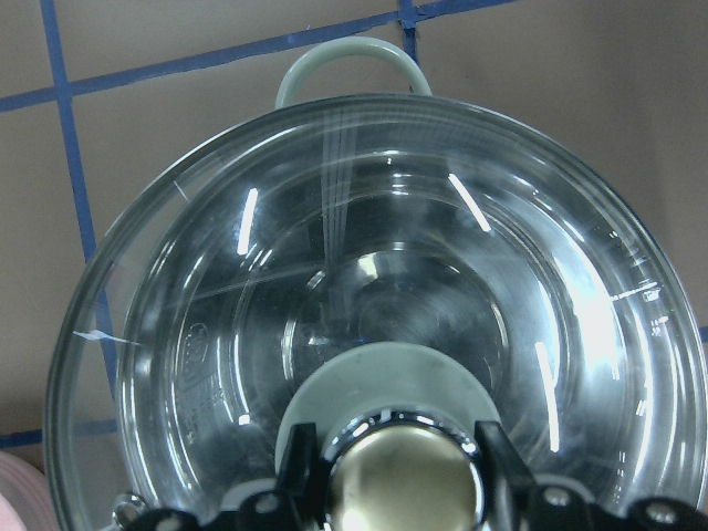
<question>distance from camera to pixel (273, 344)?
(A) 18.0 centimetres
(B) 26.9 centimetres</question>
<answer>B</answer>
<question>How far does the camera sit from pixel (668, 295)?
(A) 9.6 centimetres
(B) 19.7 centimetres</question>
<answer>B</answer>
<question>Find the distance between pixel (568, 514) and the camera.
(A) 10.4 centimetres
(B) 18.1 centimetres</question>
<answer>A</answer>
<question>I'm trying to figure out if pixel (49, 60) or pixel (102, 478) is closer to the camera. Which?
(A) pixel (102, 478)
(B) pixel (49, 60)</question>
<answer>A</answer>
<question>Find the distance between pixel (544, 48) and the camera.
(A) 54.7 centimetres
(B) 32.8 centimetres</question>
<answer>B</answer>
